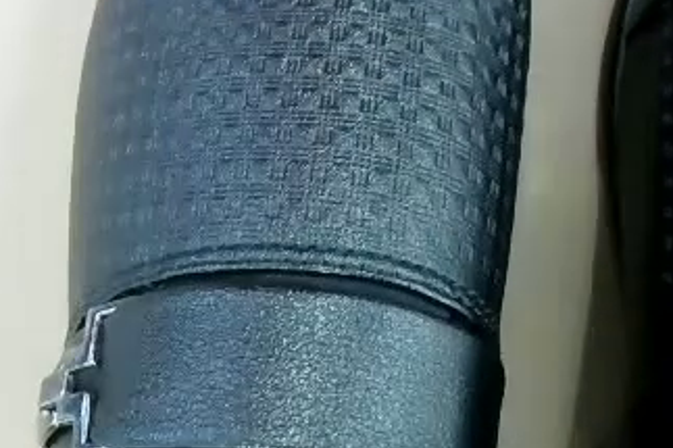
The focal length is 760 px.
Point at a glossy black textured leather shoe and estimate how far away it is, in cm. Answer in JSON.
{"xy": [269, 407], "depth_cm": 9.5}
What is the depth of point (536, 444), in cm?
20.1
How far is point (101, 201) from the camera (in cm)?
11.5
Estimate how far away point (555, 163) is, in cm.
17.6
